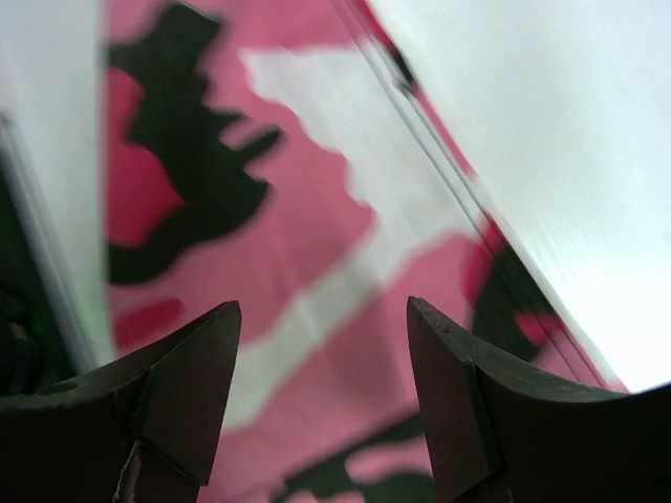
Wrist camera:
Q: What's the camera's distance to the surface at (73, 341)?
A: 19.3 centimeters.
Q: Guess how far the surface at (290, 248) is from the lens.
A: 18.6 centimeters.
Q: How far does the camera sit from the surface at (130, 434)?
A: 7.1 centimeters.
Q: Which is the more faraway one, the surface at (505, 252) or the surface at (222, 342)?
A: The surface at (505, 252).
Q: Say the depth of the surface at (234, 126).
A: 19.1 centimeters.
